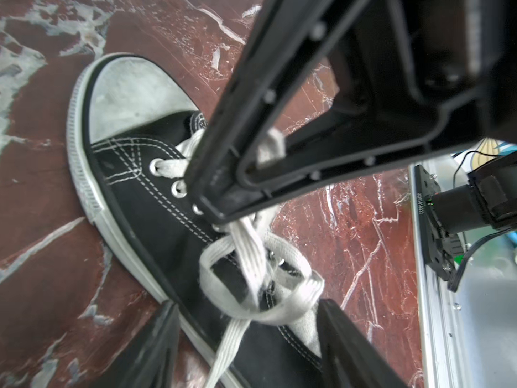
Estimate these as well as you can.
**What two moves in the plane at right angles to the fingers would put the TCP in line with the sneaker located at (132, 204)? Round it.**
0.06 meters left and 0.02 meters up, then it's aligned.

